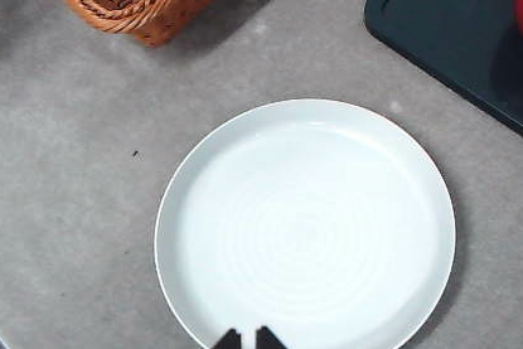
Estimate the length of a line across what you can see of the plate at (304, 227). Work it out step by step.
Actual span ≈ 18.4 cm
Edge pixels: (155, 239), (454, 239)
Span in the image = 454 − 155 = 299 px
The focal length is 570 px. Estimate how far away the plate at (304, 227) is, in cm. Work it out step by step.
Distance = focal length × actual span / span in the image = 570 × 18.4 / 299 = 35.1 cm
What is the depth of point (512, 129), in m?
0.367
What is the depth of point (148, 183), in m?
0.407
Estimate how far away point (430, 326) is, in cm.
33.1
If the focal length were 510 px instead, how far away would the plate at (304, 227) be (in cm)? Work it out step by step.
Distance = focal length × actual span / span in the image = 510 × 18.4 / 299 = 31.4 cm
